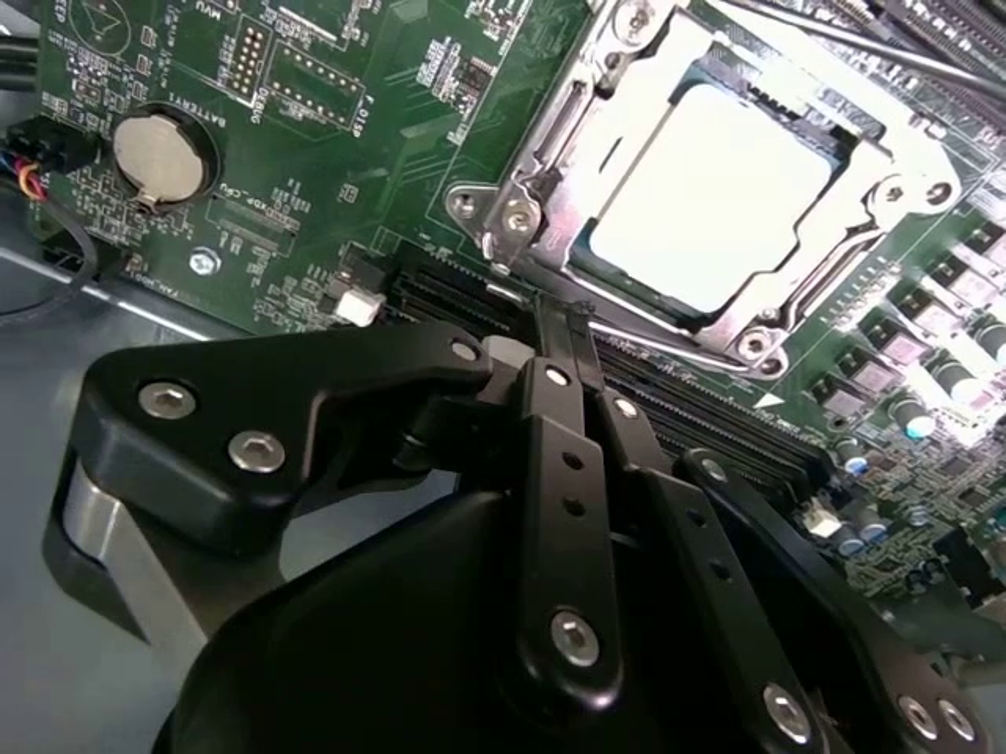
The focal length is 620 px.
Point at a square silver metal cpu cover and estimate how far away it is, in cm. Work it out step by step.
Pixel: (708, 208)
Edges: (657, 290), (771, 118)
Size in the image = sqrt((771 - 657)^2 + (290 - 118)^2) = 206 px
True size: about 4.3 cm
Distance from the camera = focal length * true size / size in the image = 620 * 4.3 / 206 = 12.9 cm
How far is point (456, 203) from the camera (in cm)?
14.8
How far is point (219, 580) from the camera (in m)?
0.067
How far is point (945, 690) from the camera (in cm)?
8.1
